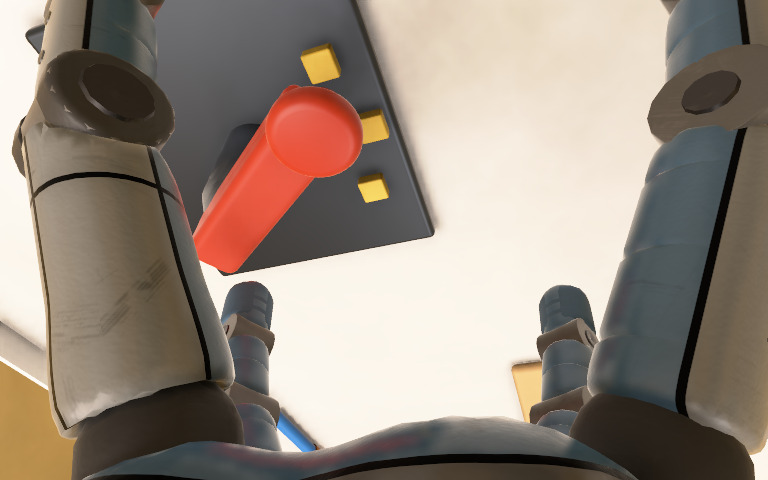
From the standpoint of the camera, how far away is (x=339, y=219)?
0.248m

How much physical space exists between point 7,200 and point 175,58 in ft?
0.487

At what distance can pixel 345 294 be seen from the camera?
304 millimetres

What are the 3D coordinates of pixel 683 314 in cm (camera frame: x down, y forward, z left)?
(0.7, 4.6, -2.9)

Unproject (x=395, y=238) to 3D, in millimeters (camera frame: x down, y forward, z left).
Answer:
(-1, 255, -6)

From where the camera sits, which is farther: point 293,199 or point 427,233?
point 427,233

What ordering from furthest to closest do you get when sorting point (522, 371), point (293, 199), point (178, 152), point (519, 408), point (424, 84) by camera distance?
point (519, 408) > point (522, 371) > point (178, 152) > point (424, 84) > point (293, 199)

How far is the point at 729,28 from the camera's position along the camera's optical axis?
0.061 meters

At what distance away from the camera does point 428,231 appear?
0.250 metres

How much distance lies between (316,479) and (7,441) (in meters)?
2.566

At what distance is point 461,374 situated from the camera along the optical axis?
0.365 m

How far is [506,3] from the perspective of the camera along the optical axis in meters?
0.178

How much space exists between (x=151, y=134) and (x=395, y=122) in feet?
0.509

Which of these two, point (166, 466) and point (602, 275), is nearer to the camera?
point (166, 466)

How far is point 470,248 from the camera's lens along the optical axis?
0.269 m

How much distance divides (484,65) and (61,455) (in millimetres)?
2661

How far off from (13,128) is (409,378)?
291mm

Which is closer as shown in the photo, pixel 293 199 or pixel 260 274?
pixel 293 199

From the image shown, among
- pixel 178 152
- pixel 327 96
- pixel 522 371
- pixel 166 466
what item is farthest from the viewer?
pixel 522 371

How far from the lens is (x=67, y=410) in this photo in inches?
1.76

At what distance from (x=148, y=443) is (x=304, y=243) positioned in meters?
0.220

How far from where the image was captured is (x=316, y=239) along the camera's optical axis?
10.18 inches

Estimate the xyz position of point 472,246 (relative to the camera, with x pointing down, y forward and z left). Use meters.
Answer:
(0.004, 0.268, -0.049)
